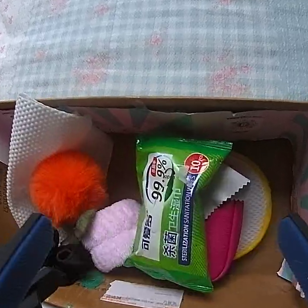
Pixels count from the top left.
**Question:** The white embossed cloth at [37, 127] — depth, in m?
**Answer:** 0.210 metres

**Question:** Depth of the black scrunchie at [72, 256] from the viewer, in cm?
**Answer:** 22.9 centimetres

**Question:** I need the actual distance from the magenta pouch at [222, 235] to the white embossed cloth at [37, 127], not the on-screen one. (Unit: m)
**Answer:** 0.176 metres

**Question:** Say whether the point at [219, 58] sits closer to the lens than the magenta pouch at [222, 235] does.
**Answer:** nope

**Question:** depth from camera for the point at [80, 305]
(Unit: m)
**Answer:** 0.188 metres

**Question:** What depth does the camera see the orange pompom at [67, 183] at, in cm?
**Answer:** 21.4 centimetres

